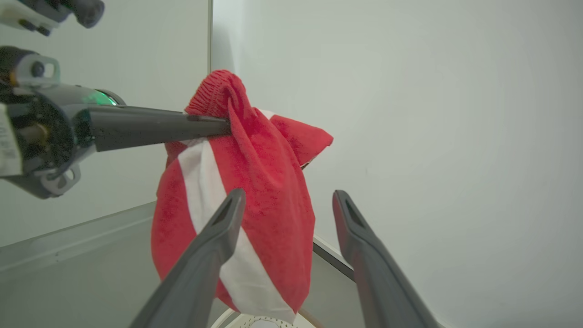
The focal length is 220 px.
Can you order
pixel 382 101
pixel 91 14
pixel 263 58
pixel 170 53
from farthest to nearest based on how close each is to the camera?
pixel 263 58 > pixel 170 53 > pixel 382 101 > pixel 91 14

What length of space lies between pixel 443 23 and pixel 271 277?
56.8 centimetres

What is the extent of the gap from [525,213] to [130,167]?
1009mm

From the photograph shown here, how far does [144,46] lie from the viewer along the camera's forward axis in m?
0.601

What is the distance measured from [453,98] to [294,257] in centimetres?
49.9

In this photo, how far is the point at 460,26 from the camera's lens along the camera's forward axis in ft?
1.323

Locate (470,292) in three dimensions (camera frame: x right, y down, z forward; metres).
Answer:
(0.423, 0.262, 0.502)

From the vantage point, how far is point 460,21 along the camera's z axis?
401mm

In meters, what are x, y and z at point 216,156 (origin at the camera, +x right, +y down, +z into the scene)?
(-0.044, -0.015, 0.130)

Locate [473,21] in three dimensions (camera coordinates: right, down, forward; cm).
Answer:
(34.0, -29.9, 38.7)

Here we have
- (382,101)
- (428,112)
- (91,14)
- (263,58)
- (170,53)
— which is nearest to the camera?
(91,14)

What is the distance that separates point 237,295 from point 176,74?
762 mm

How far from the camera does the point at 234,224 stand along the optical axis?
8.5 centimetres

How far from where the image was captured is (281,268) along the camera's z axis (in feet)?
0.434

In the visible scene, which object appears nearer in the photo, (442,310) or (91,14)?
(91,14)

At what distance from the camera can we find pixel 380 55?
52.2 centimetres

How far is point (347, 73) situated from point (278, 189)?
0.576 metres

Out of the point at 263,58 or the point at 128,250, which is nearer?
the point at 128,250

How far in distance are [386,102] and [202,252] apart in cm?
58.2

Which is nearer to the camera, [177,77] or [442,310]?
[442,310]

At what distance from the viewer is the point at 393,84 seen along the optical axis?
51.8 cm

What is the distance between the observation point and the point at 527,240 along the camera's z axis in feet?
1.331

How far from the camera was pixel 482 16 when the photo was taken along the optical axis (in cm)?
37.7
